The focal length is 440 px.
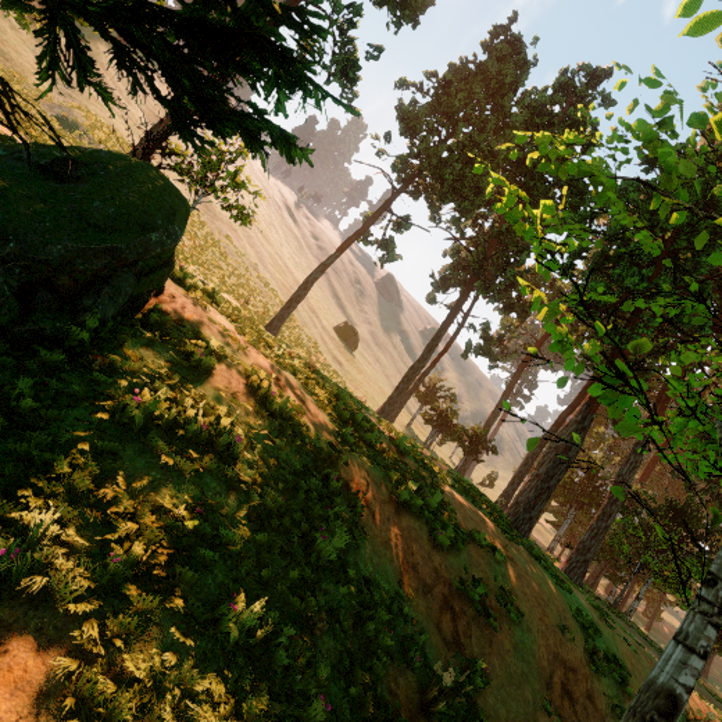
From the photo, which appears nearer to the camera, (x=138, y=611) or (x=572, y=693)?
(x=138, y=611)

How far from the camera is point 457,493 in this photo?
598 inches

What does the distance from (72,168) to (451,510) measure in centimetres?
1180

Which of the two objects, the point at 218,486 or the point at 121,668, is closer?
the point at 121,668

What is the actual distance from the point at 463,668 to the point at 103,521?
7637 millimetres

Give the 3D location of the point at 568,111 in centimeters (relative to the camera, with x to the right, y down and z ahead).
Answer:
(1493, -1795, 3065)

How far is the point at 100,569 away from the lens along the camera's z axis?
14.5ft

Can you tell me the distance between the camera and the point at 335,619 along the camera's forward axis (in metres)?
6.61

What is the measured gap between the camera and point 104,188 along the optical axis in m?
7.41

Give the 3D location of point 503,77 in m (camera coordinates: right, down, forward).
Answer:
(8.15, -16.28, 24.33)

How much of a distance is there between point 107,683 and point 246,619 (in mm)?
1362

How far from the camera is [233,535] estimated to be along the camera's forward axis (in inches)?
228

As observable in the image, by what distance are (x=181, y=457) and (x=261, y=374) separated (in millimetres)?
3336

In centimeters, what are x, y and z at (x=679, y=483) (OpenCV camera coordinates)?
(4140, 1579, 5830)

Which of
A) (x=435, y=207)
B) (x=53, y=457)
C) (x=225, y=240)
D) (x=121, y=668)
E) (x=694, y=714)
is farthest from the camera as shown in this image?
(x=225, y=240)

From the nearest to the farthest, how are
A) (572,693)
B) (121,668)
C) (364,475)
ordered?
1. (121,668)
2. (364,475)
3. (572,693)

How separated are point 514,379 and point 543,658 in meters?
33.8

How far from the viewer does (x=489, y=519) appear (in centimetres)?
1496

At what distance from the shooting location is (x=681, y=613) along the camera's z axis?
256 ft

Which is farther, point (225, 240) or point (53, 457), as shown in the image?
point (225, 240)

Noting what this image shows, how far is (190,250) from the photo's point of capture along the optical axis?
26.9m

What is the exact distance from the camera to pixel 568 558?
24.9 m

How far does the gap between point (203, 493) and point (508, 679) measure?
8.38 meters
